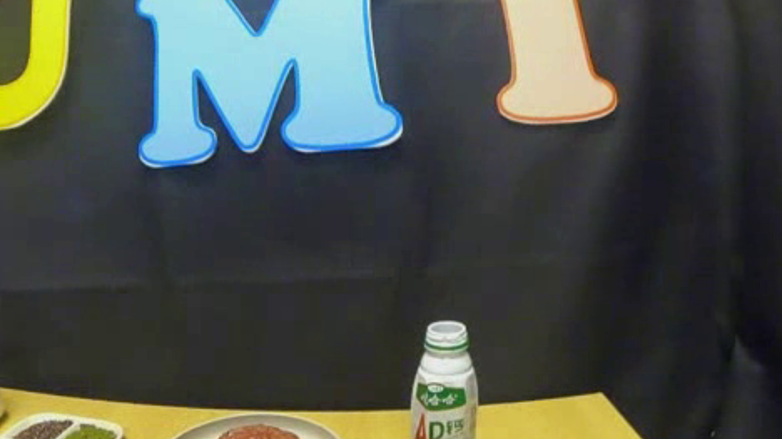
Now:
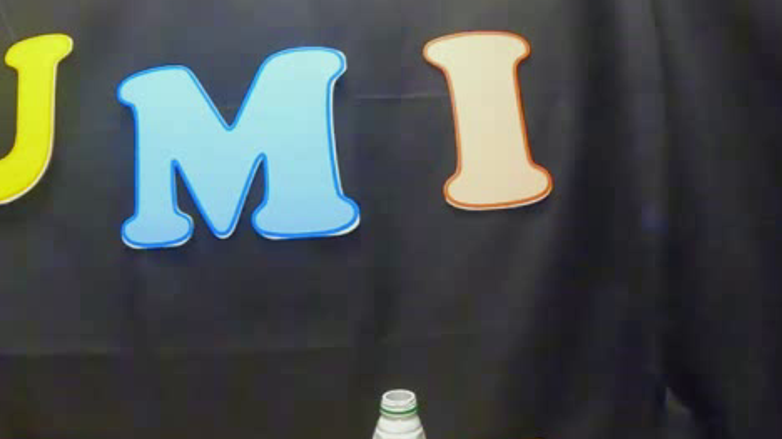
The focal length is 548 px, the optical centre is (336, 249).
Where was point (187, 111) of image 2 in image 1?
[211, 19]
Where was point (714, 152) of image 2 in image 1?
out of view
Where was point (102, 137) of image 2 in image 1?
[120, 53]
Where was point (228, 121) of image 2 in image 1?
[255, 27]
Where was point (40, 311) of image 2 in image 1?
[52, 242]
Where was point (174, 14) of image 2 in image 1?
out of view
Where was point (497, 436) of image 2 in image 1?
[555, 384]
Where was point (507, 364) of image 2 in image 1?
[567, 299]
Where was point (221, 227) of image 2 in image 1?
[247, 141]
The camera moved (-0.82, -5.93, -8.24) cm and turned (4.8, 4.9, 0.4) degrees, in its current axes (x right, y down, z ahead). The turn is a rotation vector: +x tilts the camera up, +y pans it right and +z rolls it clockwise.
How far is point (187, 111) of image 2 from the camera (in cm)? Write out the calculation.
In image 1: (211, 19)
Lens distortion: too large to triangulate
Depth ~ 73.2 cm
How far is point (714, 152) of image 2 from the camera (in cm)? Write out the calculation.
In image 1: out of view, so can't triangulate
Depth ~ 65.3 cm
